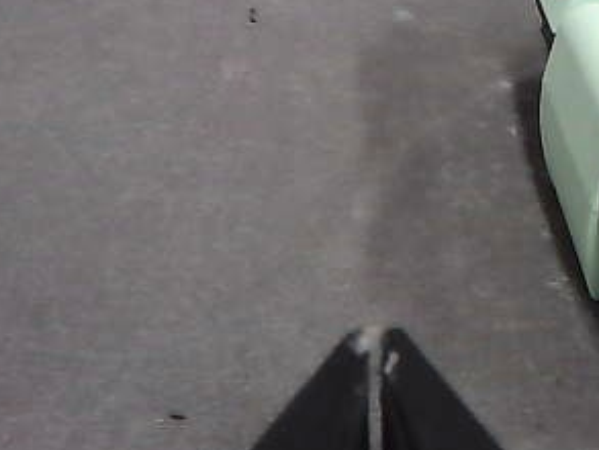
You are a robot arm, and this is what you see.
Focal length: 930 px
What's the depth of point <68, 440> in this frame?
25.6 cm
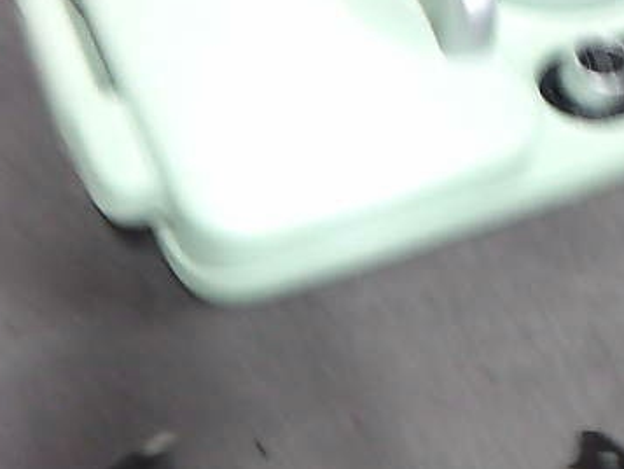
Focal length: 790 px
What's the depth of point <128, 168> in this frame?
31.3 cm
